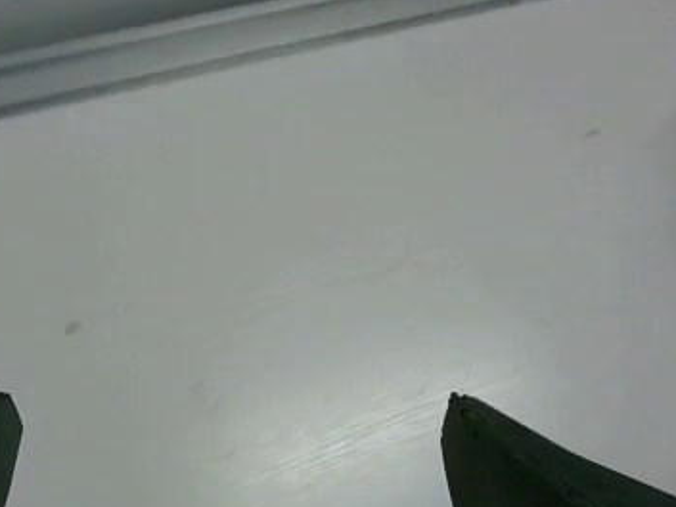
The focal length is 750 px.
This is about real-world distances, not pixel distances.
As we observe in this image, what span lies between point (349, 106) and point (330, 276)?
5.39 inches

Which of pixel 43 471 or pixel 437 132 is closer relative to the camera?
pixel 43 471

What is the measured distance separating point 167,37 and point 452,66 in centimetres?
22.4

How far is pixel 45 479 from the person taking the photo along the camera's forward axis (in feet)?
1.406

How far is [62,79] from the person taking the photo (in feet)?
1.731

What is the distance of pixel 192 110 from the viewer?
21.26 inches

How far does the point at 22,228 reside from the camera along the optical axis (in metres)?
0.476

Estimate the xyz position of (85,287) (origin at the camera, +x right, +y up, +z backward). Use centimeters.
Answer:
(-16.5, -2.2, -47.5)

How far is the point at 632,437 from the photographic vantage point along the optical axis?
1.805 ft

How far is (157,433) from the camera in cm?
45.7

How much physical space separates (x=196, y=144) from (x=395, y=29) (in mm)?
196

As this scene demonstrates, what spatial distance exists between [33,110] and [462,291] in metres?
0.328

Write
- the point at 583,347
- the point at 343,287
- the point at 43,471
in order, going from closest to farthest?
the point at 43,471, the point at 343,287, the point at 583,347

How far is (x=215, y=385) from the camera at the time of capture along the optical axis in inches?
18.81

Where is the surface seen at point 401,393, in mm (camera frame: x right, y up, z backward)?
(42, -95, -512)

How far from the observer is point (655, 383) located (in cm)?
57.1
